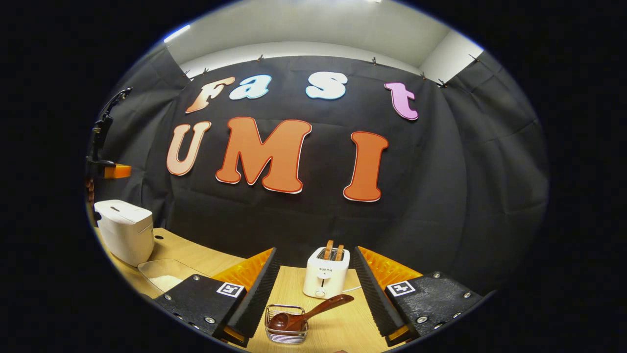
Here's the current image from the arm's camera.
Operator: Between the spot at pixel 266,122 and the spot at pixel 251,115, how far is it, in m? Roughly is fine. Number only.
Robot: 0.09
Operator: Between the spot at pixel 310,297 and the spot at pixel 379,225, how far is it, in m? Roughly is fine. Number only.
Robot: 0.41
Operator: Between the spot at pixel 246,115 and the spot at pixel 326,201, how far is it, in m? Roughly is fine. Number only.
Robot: 0.53
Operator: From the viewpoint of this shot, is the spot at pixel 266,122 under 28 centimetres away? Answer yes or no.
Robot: no
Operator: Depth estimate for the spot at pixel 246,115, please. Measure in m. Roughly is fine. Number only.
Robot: 0.58
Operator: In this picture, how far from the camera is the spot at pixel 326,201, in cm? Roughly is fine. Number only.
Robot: 57
